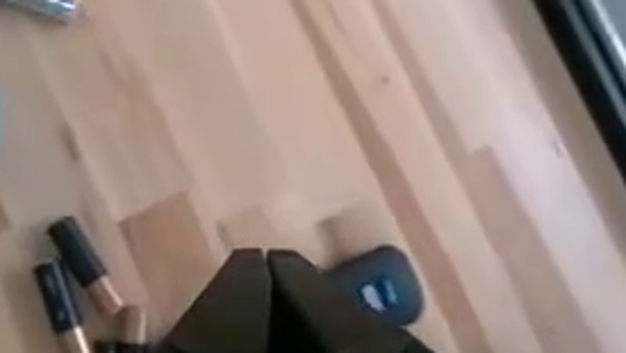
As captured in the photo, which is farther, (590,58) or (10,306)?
(590,58)

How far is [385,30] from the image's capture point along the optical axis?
416mm

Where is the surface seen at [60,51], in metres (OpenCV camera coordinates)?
(-0.124, -0.061, 0.346)

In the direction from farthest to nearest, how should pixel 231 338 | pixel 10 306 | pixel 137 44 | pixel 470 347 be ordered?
pixel 470 347
pixel 137 44
pixel 10 306
pixel 231 338

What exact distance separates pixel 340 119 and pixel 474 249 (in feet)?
0.332

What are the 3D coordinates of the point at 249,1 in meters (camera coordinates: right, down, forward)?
(-0.035, -0.093, 0.388)

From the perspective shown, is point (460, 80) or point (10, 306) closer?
point (10, 306)

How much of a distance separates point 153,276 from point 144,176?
0.159ft

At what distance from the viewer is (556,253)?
43.4 cm

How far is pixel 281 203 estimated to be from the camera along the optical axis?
378 millimetres

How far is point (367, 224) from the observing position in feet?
1.293

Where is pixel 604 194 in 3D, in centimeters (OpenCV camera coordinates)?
(16.4, 1.0, 45.1)

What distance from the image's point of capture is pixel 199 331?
0.249 feet

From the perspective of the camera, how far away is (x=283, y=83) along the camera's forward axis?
38.8cm

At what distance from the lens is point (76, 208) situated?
0.339 m

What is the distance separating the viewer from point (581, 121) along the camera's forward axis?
45.3 centimetres

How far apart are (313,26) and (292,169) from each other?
0.080 metres

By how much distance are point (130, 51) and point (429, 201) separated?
0.579 feet

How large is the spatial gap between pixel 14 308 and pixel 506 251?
25.9 cm

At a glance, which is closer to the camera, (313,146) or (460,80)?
(313,146)

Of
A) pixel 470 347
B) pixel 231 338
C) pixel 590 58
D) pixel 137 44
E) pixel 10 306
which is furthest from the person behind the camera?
pixel 590 58

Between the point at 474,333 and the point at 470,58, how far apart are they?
0.152 meters

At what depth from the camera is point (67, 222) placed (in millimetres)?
327
